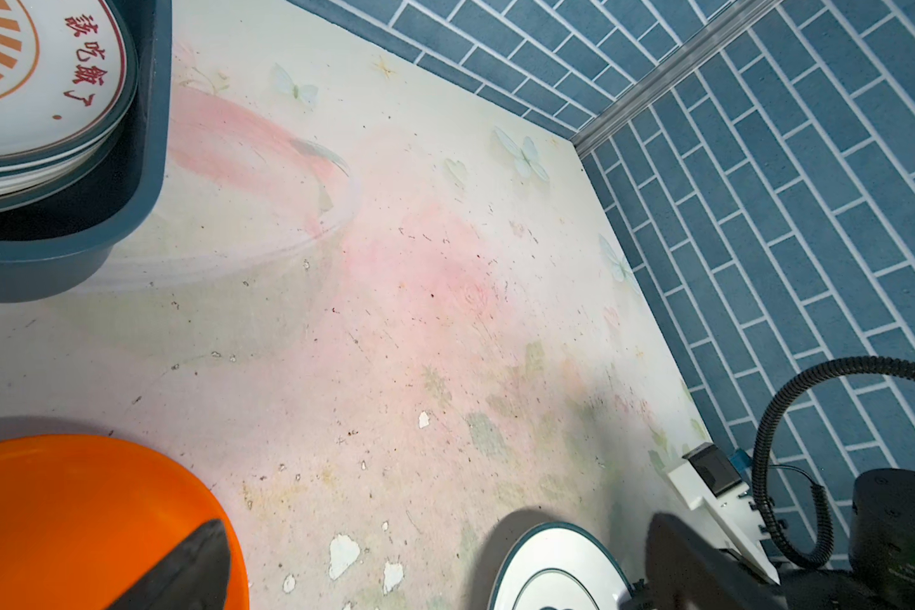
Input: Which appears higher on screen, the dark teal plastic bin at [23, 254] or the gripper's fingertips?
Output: The dark teal plastic bin at [23, 254] is higher in the photo.
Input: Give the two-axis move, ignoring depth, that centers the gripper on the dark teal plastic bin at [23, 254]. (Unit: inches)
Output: 5.5 inches to the left and 1.3 inches up should do it.
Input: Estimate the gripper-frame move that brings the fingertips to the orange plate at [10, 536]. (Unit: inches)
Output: About 6.3 inches to the left, 2.4 inches down and 1.8 inches forward.
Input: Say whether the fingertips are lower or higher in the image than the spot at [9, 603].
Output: In the image, the fingertips appear higher than the spot at [9, 603].
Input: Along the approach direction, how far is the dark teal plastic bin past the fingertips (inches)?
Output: 3.0 inches or so.
